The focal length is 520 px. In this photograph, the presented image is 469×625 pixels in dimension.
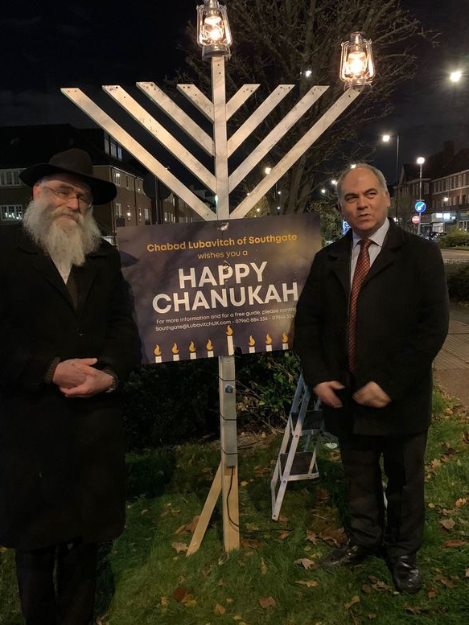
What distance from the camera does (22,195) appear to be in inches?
1693

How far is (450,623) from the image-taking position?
2.78 metres

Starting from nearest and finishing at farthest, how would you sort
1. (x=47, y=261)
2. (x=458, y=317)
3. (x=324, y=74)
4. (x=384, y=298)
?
1. (x=47, y=261)
2. (x=384, y=298)
3. (x=324, y=74)
4. (x=458, y=317)

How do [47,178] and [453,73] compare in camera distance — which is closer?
[47,178]

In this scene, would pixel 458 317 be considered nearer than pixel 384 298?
No

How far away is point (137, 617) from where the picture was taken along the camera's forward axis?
2927 millimetres

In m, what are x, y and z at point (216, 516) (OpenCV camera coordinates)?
(-0.13, 1.53, 3.91)

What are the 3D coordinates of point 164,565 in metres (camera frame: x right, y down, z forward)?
(-0.45, 1.62, 3.34)

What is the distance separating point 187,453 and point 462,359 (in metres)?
4.64

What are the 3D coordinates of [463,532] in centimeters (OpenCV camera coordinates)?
(155, 149, 358)

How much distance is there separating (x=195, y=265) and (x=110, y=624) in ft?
6.84

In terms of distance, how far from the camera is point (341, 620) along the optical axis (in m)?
2.84

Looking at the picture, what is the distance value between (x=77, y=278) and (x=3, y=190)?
46.4 metres

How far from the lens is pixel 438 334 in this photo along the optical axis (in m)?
2.78

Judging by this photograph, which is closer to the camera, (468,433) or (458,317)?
(468,433)

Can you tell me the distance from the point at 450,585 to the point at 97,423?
2250mm

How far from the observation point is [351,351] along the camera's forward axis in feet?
9.84

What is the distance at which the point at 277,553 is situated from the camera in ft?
11.2

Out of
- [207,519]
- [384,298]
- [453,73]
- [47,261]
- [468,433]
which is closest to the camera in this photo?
[47,261]

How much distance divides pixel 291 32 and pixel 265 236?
4686 mm

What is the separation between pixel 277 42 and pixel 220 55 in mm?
4259

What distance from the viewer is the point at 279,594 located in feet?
10.0

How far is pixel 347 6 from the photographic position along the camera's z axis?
21.8 feet
